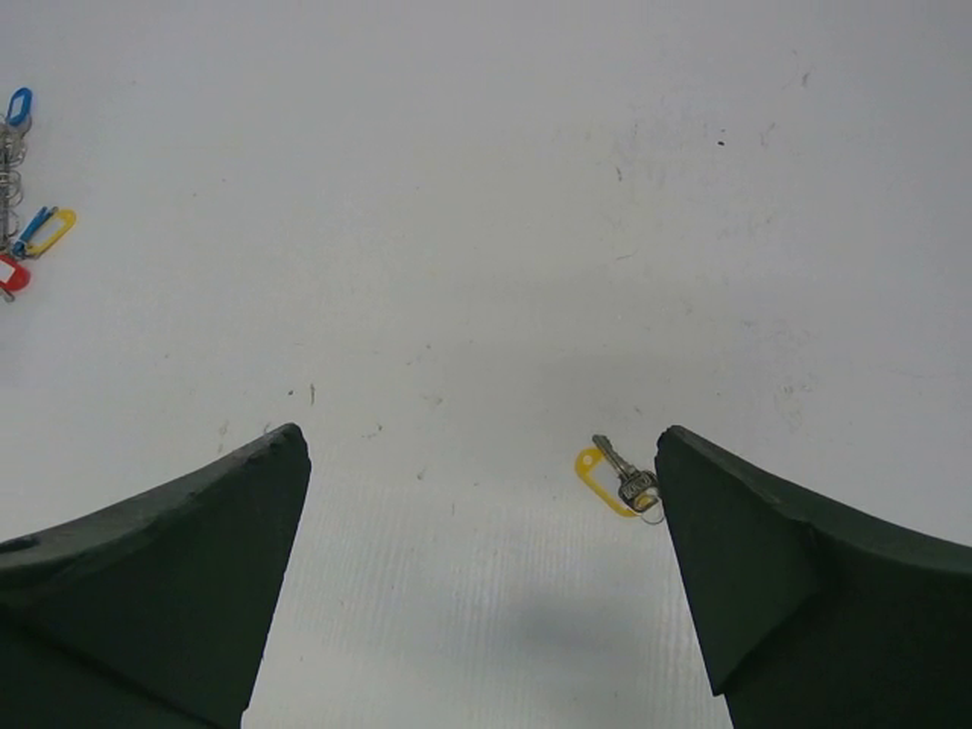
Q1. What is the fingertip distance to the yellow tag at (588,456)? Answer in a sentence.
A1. I estimate 21.6 cm.

